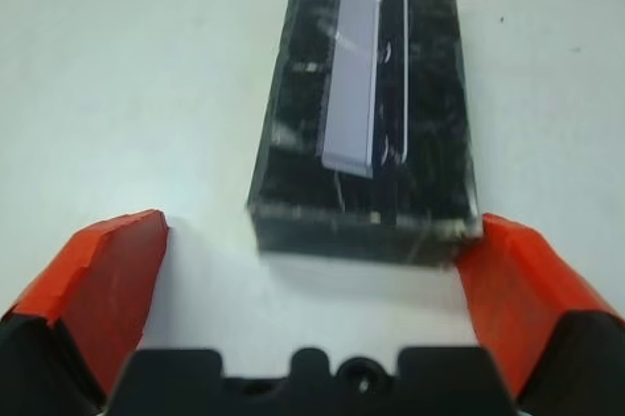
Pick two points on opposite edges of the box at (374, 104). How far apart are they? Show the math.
Actual size ≈ 5.8 cm
Edge pixels: (270, 97), (465, 111)
Apparent size = sqrt((465 - 270)^2 + (111 - 97)^2) = 196 px
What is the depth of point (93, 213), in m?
0.122
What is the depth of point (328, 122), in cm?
11.4
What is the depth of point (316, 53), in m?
0.126
